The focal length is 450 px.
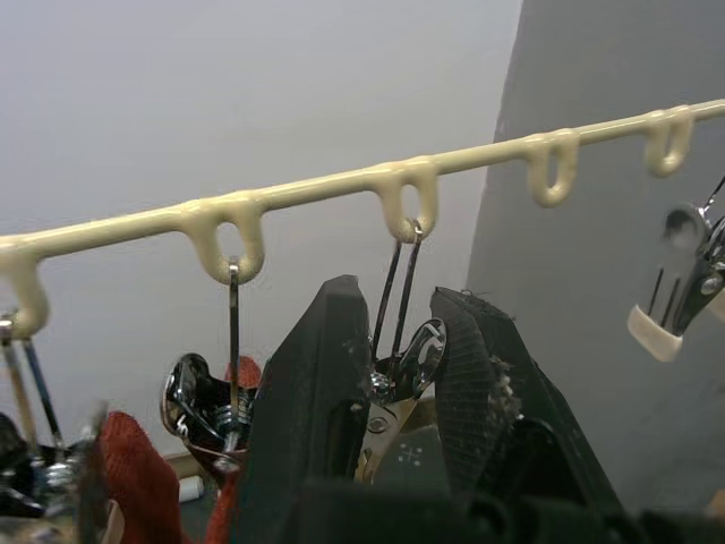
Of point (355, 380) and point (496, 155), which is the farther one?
point (496, 155)

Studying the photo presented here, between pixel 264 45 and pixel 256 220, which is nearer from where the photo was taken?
pixel 256 220

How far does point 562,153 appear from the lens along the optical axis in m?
0.128

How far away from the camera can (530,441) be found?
0.064 m

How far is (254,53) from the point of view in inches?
25.63

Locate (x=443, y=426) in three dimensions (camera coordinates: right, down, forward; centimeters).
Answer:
(1.5, 2.8, 8.1)

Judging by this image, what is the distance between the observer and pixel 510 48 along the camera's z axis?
0.802 m

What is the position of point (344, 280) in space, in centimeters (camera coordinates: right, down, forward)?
(-0.4, 0.2, 10.0)

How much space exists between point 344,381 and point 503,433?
0.024 m

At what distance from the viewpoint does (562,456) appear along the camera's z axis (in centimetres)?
6.1

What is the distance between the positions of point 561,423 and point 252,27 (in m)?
0.701

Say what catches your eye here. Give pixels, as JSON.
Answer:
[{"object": "clip", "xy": [398, 365]}]

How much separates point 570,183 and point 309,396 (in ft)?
0.363

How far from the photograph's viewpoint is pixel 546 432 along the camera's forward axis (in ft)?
0.207

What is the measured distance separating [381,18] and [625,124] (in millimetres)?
652

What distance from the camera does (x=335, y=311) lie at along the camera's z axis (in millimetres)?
83

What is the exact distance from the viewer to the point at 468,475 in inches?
2.69

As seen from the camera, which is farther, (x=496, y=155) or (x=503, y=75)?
(x=503, y=75)
